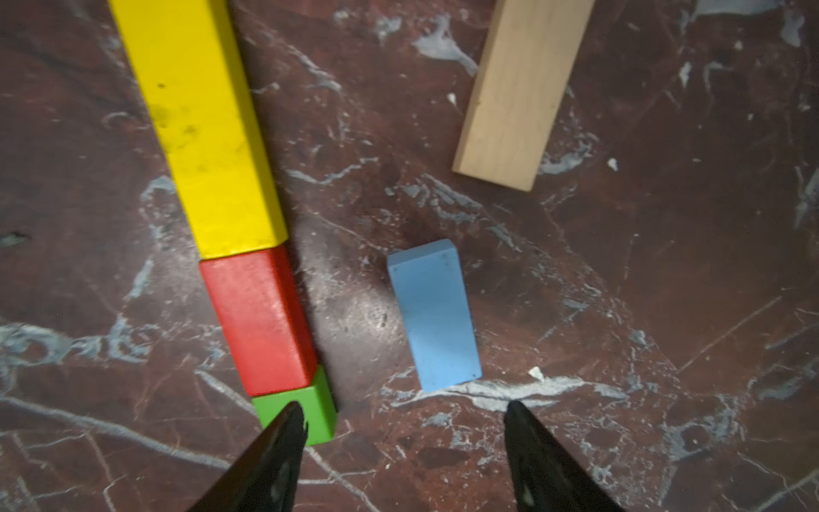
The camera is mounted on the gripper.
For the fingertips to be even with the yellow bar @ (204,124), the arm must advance 1.7 inches.
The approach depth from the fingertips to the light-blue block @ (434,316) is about 1.4 inches.
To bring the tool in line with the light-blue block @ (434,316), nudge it right.
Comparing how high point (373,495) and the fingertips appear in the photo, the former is lower.
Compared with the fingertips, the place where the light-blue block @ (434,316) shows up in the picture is higher.
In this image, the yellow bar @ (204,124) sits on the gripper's left.
